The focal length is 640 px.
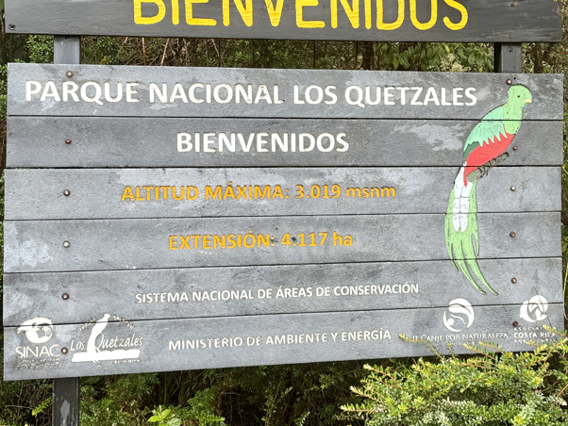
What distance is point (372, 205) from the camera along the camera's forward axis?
2.77m

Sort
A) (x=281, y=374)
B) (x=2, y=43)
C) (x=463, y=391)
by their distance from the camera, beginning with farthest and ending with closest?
(x=2, y=43) > (x=281, y=374) > (x=463, y=391)

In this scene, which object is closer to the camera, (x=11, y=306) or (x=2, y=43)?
(x=11, y=306)

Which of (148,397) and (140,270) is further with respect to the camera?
(148,397)

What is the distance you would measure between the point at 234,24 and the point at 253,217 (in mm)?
828

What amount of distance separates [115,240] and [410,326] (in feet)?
4.23

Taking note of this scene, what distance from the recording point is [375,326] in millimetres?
2782

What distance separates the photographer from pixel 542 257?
2835mm

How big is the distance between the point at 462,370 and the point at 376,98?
1200 mm

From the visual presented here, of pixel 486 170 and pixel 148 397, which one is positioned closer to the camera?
pixel 486 170

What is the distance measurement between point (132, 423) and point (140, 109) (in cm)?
153

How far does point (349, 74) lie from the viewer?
9.03ft

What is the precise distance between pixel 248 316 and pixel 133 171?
761mm

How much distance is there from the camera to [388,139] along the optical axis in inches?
109

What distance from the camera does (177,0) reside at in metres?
2.71

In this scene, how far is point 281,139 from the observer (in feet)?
8.97

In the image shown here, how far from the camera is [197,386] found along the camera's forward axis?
3903 mm

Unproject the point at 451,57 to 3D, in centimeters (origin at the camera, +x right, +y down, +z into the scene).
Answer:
(95, -88, 352)

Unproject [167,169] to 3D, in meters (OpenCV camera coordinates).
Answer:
(-0.47, -0.18, 2.70)

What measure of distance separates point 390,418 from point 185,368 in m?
0.86

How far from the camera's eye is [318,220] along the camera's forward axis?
2.75 m

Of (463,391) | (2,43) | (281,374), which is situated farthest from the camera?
(2,43)

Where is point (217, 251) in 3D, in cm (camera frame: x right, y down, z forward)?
(-27, 15, 273)
